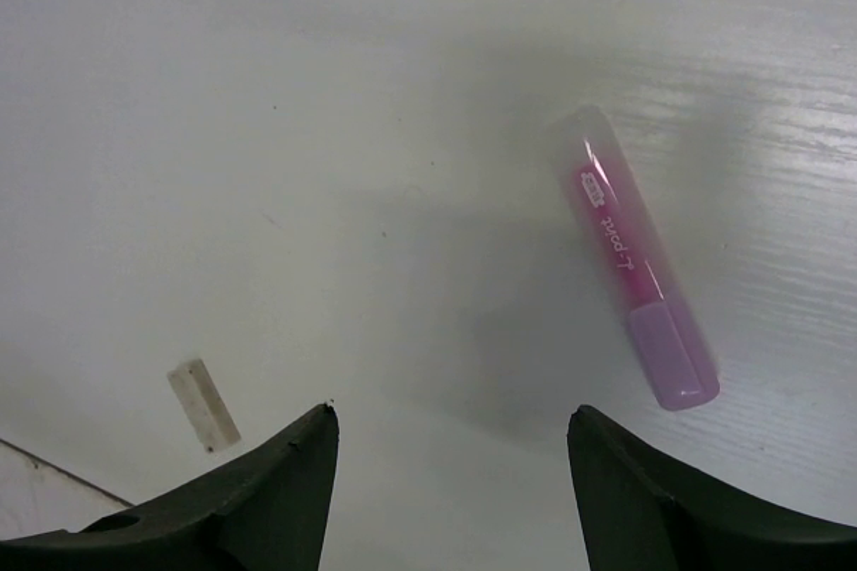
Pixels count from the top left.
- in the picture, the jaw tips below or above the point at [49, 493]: above
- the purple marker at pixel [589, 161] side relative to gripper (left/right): right
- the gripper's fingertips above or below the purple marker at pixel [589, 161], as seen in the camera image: below
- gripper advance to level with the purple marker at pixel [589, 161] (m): 0.103
